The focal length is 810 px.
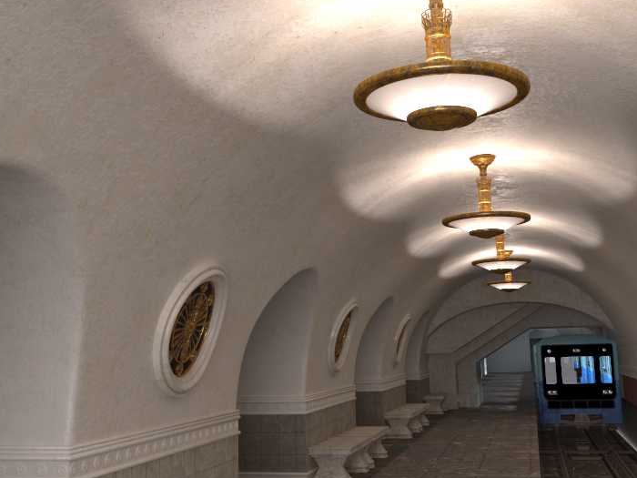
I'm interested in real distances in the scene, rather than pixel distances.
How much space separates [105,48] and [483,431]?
50.8ft

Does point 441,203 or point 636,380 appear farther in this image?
point 636,380

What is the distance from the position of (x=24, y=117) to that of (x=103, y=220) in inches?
51.6

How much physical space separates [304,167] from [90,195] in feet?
8.98

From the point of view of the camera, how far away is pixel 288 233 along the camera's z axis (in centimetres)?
856

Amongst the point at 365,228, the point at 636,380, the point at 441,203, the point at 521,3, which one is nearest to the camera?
the point at 521,3

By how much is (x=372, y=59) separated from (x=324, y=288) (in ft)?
18.3

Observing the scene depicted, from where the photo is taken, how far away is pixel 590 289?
2085 cm

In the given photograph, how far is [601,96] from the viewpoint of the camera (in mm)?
6491

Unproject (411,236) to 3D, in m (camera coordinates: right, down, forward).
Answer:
(1.51, -0.05, 12.99)

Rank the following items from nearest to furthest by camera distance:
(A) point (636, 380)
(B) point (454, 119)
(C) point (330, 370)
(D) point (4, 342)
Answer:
(B) point (454, 119) → (D) point (4, 342) → (C) point (330, 370) → (A) point (636, 380)

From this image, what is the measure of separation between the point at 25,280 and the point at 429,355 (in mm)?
20456

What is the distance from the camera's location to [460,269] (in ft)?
64.8

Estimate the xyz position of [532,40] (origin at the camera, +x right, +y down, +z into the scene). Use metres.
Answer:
(1.53, -1.41, 5.67)

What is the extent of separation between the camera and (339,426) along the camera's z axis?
13.3 metres

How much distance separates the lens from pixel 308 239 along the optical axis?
30.4 ft

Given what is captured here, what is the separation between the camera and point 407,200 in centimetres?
1068

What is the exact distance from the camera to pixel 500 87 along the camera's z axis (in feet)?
14.3

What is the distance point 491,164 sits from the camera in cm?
973

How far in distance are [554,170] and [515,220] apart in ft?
3.70

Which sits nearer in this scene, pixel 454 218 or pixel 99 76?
pixel 99 76

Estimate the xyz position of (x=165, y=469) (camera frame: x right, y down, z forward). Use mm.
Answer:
(-1315, 1974, 7029)
